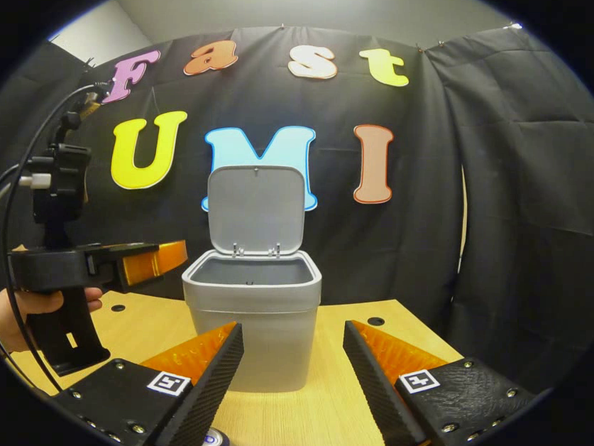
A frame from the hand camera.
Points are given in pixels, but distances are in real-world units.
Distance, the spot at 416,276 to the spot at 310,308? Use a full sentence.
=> Measured in 3D, the distance from the spot at 416,276 to the spot at 310,308 is 0.629 m.
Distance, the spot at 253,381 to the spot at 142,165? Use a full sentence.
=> Measured in 3D, the distance from the spot at 253,381 to the spot at 142,165 is 0.760 m.
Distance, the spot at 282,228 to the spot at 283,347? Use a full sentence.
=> Measured in 3D, the distance from the spot at 282,228 to the spot at 283,347 is 0.259 m.
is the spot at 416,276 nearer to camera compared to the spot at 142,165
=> No.
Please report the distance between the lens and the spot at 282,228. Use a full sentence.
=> The spot at 282,228 has a depth from the camera of 0.457 m.
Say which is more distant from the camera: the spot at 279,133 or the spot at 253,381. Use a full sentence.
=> When the spot at 279,133 and the spot at 253,381 are compared by camera distance, the farther is the spot at 279,133.
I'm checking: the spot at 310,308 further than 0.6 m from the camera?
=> No.
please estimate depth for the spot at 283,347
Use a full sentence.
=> The picture puts the spot at 283,347 at a depth of 0.292 m.
